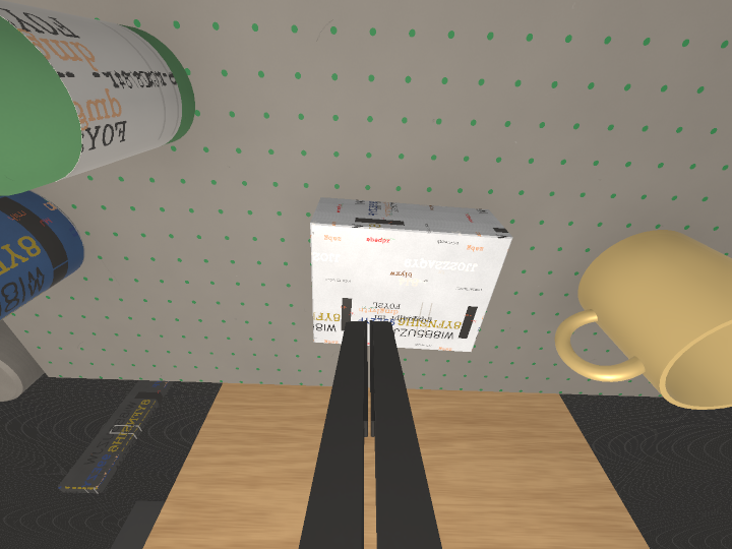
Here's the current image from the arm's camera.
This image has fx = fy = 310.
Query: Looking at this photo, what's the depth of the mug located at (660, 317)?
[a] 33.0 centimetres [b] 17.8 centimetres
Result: b
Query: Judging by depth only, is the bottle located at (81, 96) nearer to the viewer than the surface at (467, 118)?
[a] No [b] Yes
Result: b
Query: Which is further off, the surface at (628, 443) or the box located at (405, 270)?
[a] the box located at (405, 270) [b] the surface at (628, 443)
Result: b
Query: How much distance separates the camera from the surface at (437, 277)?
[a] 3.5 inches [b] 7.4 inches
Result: b
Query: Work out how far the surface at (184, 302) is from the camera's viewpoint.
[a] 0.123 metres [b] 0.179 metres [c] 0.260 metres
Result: c
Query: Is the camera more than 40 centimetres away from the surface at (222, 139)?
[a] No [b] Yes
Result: a
